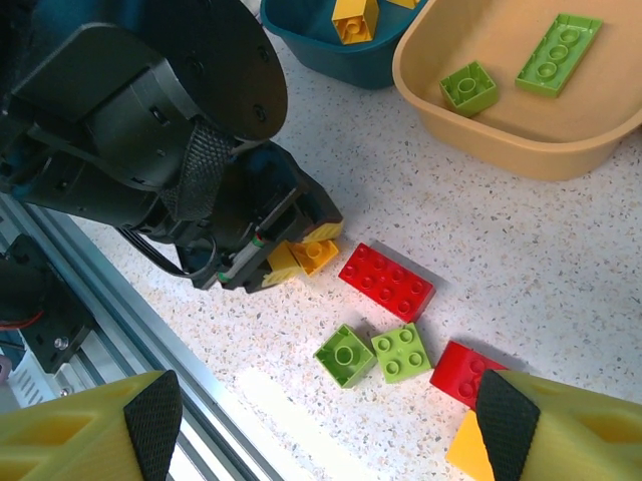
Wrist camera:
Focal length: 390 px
Which side edge of the image does the lime green lego at pixel (547,72) fail to be nearer to than the small green lego at pixel (402,356), left or right? Format: JSON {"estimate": "left"}
If the lime green lego at pixel (547,72) is pushed straight away from the small green lego at pixel (402,356), which way does the lime green lego at pixel (547,72) slide in the image, right or left? Format: JSON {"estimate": "right"}
Would swinging the camera left bring the orange-yellow container at pixel (569,129) closer to the middle of the image? Format: JSON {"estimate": "no"}
Assuming grippers parked at each side edge of the image and the closer one picks things up, will the right gripper pick up the orange-yellow container at pixel (569,129)? Format: JSON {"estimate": "yes"}
If objects in the photo were listed from top to bottom, which of the lime green lego at pixel (547,72) or the small green lego at pixel (402,356) would come later? Format: JSON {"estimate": "the small green lego"}
